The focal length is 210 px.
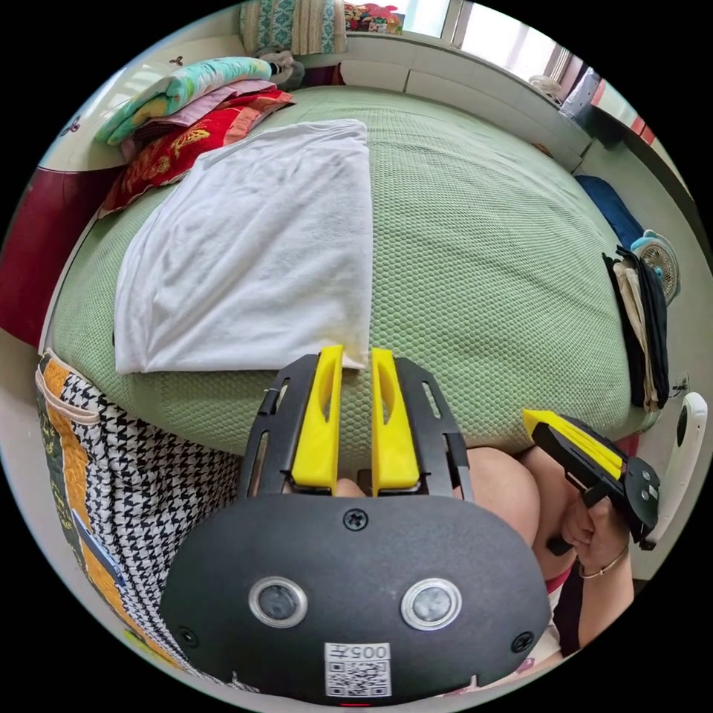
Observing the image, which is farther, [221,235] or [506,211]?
[506,211]

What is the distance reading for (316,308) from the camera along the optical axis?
0.178m

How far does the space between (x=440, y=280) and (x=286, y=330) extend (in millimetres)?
170

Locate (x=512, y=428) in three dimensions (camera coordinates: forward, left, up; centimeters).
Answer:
(19.3, -17.6, -7.8)

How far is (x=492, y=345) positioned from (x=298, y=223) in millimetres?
242

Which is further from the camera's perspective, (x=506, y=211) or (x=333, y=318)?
(x=506, y=211)

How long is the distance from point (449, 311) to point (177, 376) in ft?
0.982

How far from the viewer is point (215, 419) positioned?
179 millimetres

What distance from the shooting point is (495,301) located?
0.695ft

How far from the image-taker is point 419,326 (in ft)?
0.657

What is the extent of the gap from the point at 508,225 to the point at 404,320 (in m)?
0.270

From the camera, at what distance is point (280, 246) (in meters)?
0.173

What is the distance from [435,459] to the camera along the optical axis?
0.066 meters

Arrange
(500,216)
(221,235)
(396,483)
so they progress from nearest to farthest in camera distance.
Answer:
1. (396,483)
2. (221,235)
3. (500,216)

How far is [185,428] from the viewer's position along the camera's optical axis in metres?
0.181

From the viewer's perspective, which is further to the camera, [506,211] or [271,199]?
[506,211]

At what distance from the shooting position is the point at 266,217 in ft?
0.562

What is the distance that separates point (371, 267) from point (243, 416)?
0.618 ft

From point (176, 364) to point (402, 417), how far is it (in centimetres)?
20.6

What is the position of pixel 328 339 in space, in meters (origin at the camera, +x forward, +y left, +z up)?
(0.178, 0.026, 0.017)

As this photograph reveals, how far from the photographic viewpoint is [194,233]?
0.151 meters

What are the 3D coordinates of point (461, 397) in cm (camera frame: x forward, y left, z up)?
(19.4, -10.4, -3.8)

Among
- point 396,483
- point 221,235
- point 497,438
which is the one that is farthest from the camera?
point 497,438
